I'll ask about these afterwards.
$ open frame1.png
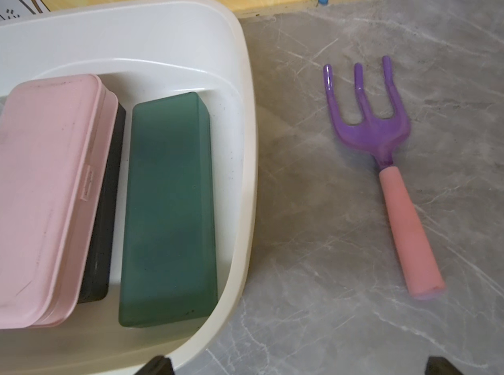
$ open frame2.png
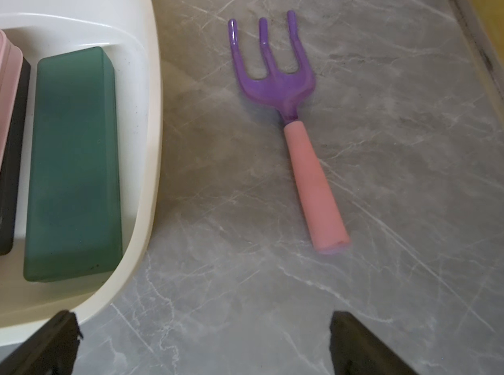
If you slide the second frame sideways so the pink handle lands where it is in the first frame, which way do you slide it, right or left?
Right

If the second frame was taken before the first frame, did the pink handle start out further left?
Yes

